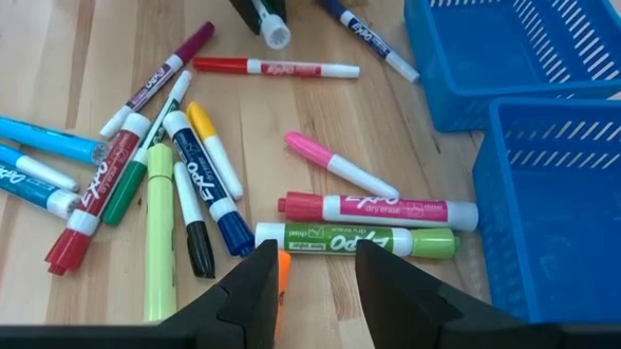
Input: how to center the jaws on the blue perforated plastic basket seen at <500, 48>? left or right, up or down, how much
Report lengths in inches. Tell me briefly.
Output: 6.4 inches right and 2.7 inches up.
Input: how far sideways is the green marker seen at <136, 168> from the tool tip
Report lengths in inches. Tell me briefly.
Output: Approximately 4.6 inches left.
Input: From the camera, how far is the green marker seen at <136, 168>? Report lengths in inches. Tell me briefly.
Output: Roughly 9.5 inches.
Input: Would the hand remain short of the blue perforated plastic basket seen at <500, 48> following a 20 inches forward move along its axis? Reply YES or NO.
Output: NO
